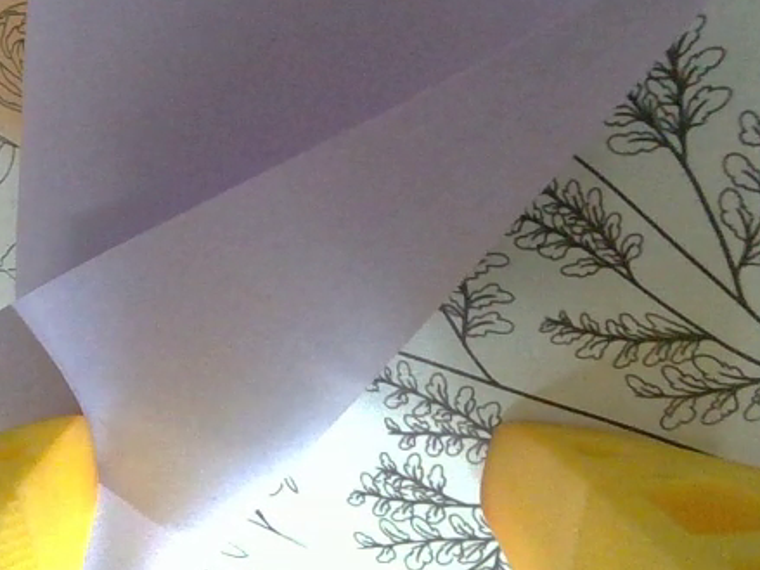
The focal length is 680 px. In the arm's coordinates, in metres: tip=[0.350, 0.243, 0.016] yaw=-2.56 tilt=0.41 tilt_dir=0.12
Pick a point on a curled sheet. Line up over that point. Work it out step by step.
Curled sheet: pixel (303, 84)
Spot straight below the gripper: (309, 437)
Error right in the picture ~ 0.000 m
Error up in the picture ~ 0.049 m
Picture right, in the arm's axes = (cos(yaw), sin(yaw)) = (cos(-2.56), sin(-2.56)) = (-0.836, -0.549)
Picture up, in the arm's axes = (-sin(yaw), cos(yaw)) = (0.549, -0.836)
Move = error right * picture right + error up * picture up = 0.000 * (-0.836, -0.549) + 0.049 * (0.549, -0.836) = (0.027, -0.041) m
Goal = tip + move = (0.350, 0.243) + (0.027, -0.041) = (0.377, 0.202) m
Distance to move = sqrt(0.027**2 + (-0.041)**2) = 0.049 m
Lined up already (within 0.02 m)? 0.049 >= 0.02, so no
